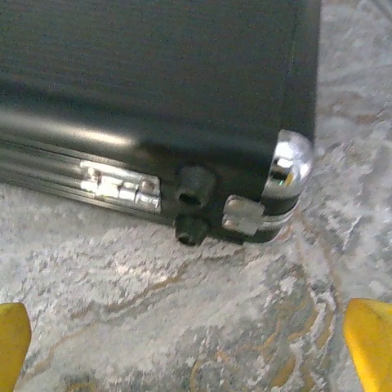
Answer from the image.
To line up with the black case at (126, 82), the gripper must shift left.
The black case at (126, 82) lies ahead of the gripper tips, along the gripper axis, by 5 centimeters.
